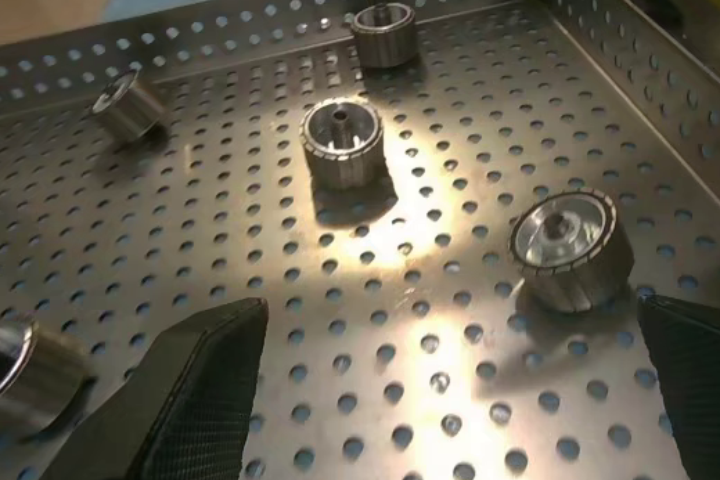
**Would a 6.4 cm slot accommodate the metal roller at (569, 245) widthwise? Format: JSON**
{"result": true}

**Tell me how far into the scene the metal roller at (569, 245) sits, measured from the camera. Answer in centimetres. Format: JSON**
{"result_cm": 17.8}

